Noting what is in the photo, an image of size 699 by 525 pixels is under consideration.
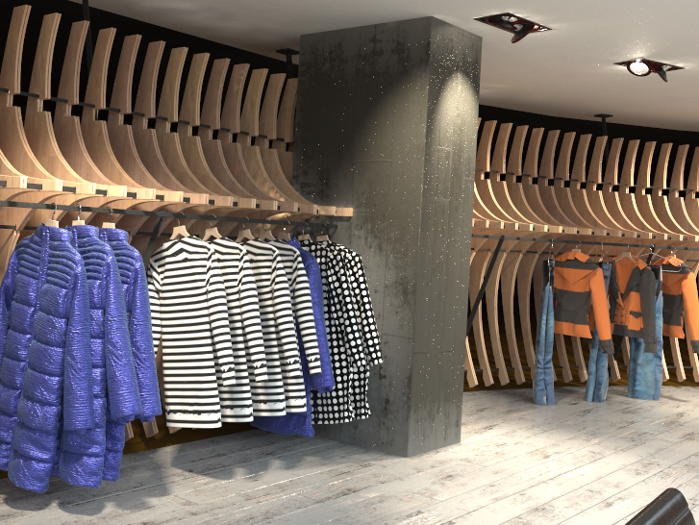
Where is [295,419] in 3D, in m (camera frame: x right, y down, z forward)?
(-0.33, 0.97, 5.28)

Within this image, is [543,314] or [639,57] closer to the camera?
[639,57]

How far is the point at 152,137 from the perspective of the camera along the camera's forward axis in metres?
5.24

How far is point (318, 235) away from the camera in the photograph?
5.88 meters

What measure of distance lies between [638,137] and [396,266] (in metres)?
7.19

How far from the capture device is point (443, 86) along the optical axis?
17.9 feet

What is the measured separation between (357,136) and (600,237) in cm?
353

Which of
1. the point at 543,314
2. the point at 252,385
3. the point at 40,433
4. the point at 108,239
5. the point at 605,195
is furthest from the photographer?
the point at 605,195

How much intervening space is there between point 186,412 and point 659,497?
320 centimetres

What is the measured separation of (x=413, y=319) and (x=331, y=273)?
0.60m

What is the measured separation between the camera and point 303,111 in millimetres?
5978

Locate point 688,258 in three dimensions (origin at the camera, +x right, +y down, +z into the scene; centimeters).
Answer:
(358, -5, 905)

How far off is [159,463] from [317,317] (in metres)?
1.24

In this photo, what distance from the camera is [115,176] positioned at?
4.87 m

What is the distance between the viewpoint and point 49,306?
394 centimetres

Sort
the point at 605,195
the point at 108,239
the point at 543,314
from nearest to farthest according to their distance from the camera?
the point at 108,239 → the point at 543,314 → the point at 605,195

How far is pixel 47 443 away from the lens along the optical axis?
157 inches

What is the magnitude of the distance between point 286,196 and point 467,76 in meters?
1.47

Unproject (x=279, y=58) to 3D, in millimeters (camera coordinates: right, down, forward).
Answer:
(-569, -1656, 6846)

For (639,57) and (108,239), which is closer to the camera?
(108,239)

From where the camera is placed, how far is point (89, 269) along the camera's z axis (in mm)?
4035

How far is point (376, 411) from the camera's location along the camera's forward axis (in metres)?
5.55

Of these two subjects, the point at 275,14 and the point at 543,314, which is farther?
the point at 543,314
